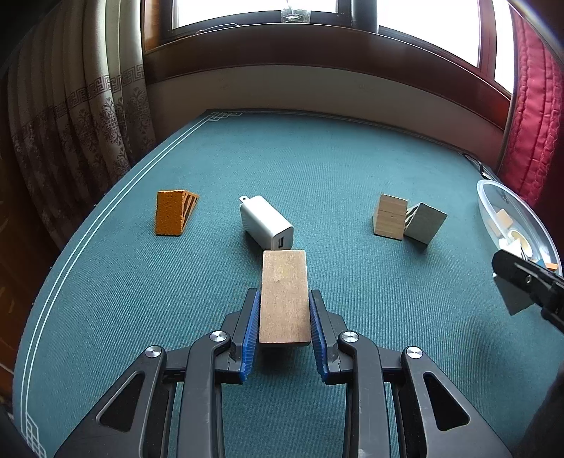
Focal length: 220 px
**Question:** how far is the white charger at (266,222) from the plain wooden block at (285,297) in real life
(Unit: mm) Digits only.
**Answer:** 59

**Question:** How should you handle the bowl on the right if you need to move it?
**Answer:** Grip it gently by the rim and keep it level so nothing inside spills out.

**Question:** The plain wooden block at (285,297): more than 280 mm from the lens or not? (Y/N)
**Answer:** N

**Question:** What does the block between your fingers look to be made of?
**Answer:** Pale wood

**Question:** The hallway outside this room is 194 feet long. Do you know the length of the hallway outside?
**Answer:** 194 feet

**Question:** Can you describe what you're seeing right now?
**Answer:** Your gripper is over a blue-green surface with a few small blocks and a white object on it, with a bowl and another dark gripper at the right and curtains and windows behind.

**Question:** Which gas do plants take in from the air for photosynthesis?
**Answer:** Carbon dioxide

